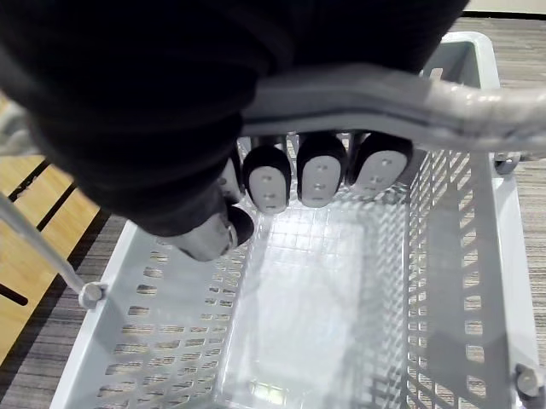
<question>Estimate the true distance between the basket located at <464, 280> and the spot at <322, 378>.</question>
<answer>22.5 centimetres.</answer>
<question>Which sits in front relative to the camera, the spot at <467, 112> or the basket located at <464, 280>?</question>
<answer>The spot at <467, 112>.</answer>
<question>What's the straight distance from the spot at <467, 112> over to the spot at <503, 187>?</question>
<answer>14.3 centimetres.</answer>
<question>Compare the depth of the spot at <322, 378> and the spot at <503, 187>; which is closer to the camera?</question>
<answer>The spot at <503, 187>.</answer>
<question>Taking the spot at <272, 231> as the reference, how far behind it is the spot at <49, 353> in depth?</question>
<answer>18.1 centimetres.</answer>
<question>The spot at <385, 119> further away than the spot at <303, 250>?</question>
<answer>No.</answer>
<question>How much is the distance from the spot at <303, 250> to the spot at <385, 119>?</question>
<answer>33.5 centimetres.</answer>
